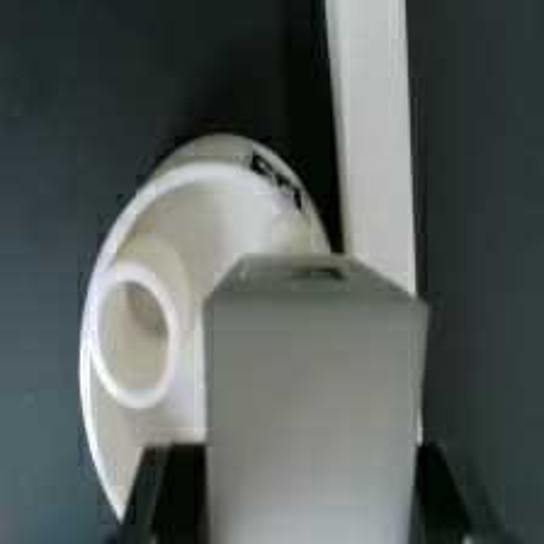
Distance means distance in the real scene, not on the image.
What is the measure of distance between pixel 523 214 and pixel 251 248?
0.110m

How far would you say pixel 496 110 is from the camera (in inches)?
5.86

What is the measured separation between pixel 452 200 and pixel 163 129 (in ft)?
0.385

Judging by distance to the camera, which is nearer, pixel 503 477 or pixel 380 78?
pixel 380 78

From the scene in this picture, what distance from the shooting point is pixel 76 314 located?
17.0 centimetres

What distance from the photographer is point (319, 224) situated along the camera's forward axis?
14.3 cm

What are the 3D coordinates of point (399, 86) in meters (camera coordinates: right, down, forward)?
(0.038, -0.031, 0.118)

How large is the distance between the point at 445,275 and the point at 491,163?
30mm

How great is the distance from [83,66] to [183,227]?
53 millimetres

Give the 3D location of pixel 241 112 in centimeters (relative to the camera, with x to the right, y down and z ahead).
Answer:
(-1.4, -3.4, 15.2)

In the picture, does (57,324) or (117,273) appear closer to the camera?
(117,273)

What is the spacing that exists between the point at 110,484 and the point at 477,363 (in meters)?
0.156

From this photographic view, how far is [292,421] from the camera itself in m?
0.074

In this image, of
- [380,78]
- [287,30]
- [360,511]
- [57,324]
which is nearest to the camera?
[360,511]

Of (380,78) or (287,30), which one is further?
(287,30)

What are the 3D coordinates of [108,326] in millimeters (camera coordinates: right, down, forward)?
(-62, 12, 142)

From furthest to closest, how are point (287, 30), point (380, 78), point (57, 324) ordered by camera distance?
point (57, 324), point (287, 30), point (380, 78)

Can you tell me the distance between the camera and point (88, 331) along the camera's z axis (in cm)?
13.5

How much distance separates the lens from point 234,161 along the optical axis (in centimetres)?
13.0

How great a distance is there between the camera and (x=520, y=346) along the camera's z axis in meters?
0.167

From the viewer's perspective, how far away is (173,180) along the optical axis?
5.00 inches

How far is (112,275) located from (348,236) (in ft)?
0.264

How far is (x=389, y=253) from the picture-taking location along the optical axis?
0.129 m
